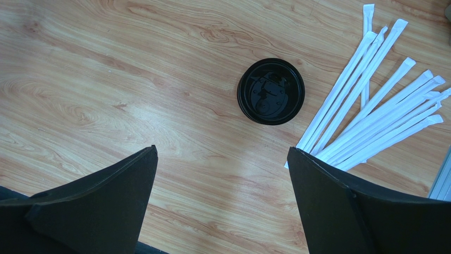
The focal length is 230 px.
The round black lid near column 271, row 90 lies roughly 19.8 centimeters from the fingertips.
